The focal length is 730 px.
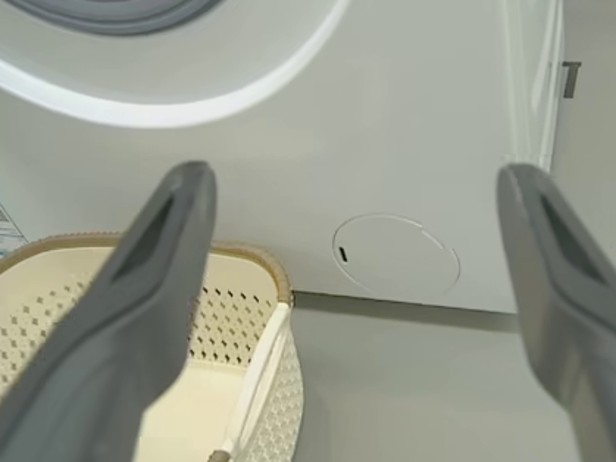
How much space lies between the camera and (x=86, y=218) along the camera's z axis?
689mm

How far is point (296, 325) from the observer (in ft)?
2.25

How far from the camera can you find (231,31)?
513 mm

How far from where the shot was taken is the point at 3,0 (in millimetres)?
559

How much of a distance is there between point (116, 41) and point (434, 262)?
1.009ft

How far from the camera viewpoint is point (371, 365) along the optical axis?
0.64 meters

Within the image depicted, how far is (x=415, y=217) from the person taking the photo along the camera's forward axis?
56.0 centimetres

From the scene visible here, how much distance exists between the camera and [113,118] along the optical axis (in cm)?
58.7

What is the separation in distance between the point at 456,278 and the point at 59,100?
0.36 meters

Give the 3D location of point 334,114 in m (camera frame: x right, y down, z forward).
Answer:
(0.019, -0.086, 0.513)

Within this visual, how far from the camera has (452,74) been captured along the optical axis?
0.46 metres

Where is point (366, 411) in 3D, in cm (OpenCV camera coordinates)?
(4.8, 14.5, 60.2)

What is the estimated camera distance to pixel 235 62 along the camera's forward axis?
530 mm

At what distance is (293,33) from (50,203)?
325mm

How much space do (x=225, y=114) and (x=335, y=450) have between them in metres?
0.28

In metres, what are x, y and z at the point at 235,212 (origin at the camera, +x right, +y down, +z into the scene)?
(-0.062, -0.018, 0.617)

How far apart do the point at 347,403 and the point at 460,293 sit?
0.13 metres
